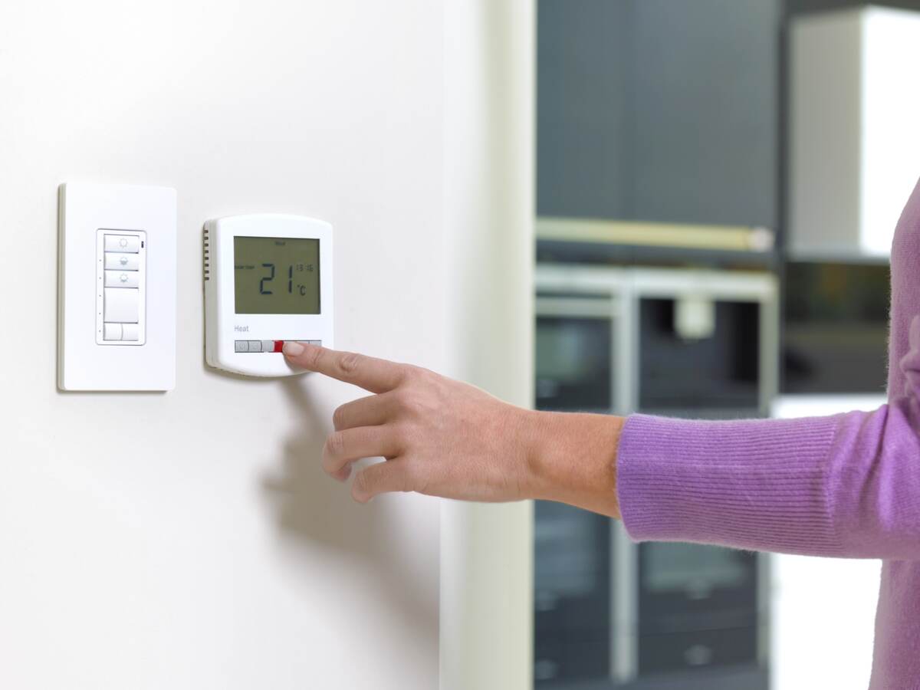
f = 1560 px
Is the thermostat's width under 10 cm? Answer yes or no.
Yes.
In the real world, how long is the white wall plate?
It's 11.7 cm long.
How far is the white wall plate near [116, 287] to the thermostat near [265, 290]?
8.7 cm or so.
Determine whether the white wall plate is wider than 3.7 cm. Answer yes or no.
Yes.
